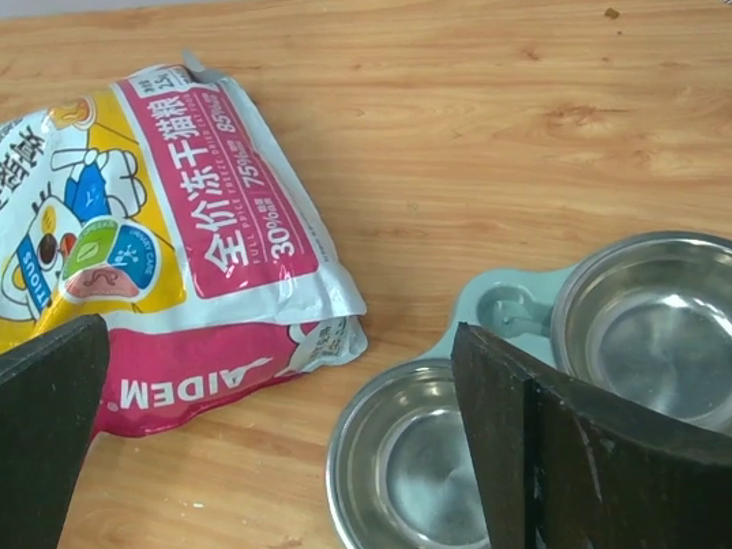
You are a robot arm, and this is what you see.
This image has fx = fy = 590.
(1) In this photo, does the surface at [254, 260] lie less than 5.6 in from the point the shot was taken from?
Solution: nope
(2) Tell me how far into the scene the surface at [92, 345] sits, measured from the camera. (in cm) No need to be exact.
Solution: The camera is 13 cm from the surface at [92, 345].
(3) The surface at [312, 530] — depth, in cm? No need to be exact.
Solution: Looks like 39 cm.
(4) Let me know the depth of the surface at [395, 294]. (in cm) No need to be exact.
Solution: Roughly 44 cm from the viewpoint.
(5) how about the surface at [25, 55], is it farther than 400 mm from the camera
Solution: yep
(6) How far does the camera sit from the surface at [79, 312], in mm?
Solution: Estimated at 326 mm.
